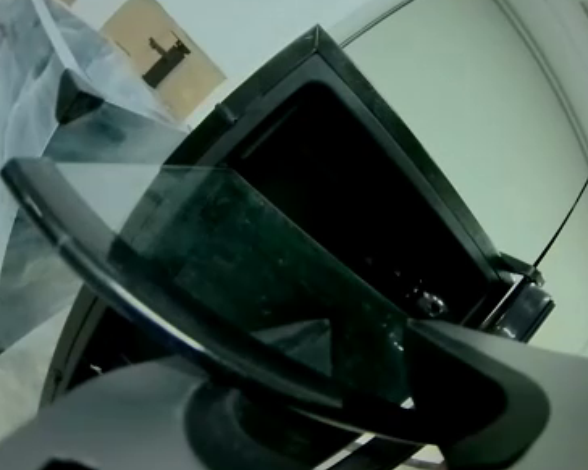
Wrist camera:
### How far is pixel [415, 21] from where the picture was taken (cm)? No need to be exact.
about 80cm

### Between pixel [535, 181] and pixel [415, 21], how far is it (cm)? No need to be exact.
about 115cm

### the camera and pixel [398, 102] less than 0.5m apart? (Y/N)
N

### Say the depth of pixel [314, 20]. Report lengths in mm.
about 674mm

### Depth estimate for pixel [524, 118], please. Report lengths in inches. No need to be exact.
about 34in

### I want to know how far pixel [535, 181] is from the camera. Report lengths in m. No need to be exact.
about 0.95m

